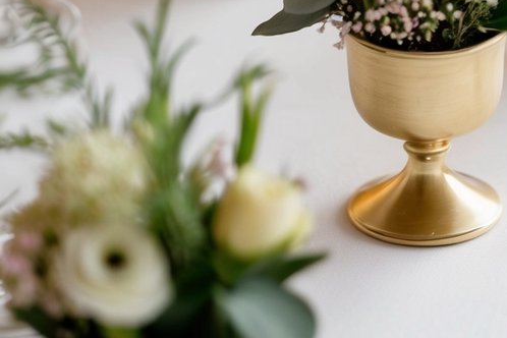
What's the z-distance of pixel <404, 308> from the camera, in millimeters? around 1146 millimeters
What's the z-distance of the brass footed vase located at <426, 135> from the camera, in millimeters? around 1169 millimeters
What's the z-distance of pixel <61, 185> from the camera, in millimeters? around 969 millimeters
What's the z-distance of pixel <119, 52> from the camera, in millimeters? around 1316 millimeters
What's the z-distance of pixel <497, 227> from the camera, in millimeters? around 1191 millimeters
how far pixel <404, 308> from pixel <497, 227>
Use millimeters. around 74 millimeters
